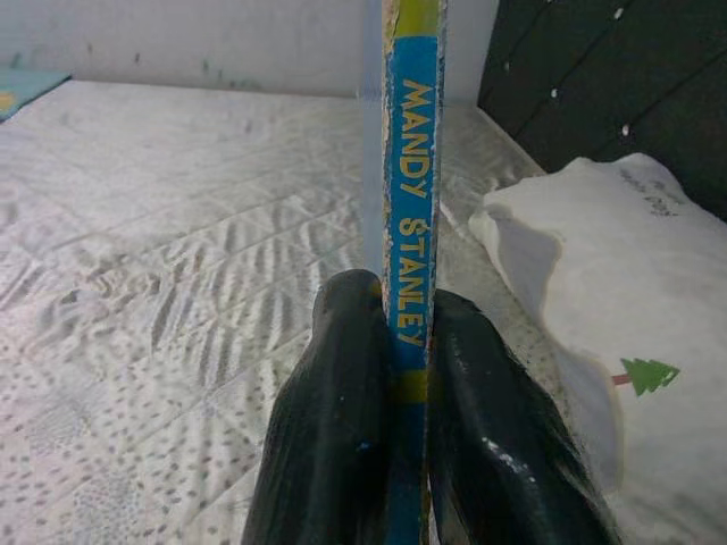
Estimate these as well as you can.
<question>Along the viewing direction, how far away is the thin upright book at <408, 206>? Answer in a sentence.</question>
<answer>The camera is 2.9 in from the thin upright book at <408, 206>.</answer>
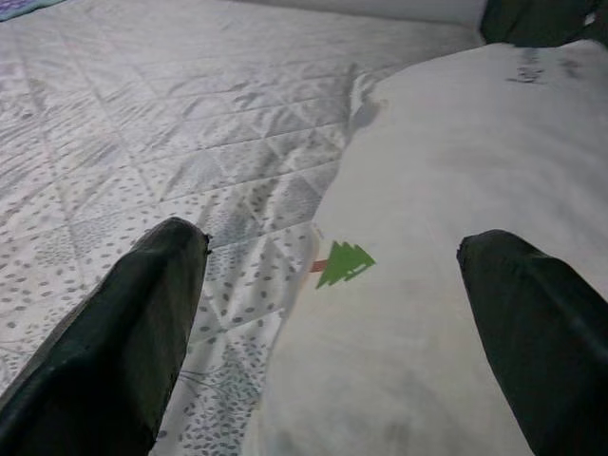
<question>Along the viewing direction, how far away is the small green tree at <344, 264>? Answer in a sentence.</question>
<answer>The camera is 10.1 in from the small green tree at <344, 264>.</answer>
